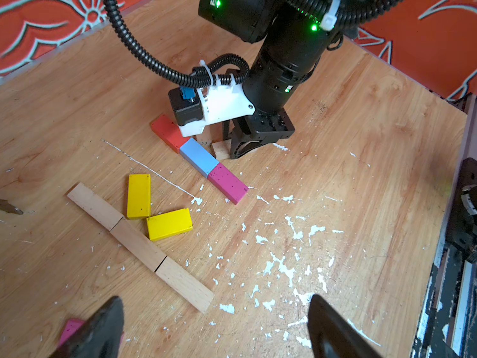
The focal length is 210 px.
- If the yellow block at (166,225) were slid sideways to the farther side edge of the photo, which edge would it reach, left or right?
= right
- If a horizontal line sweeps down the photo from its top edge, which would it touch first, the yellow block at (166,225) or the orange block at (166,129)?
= the orange block
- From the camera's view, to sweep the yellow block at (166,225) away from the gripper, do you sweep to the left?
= yes
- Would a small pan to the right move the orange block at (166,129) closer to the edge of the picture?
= yes
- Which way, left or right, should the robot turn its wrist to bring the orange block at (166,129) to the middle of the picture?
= left
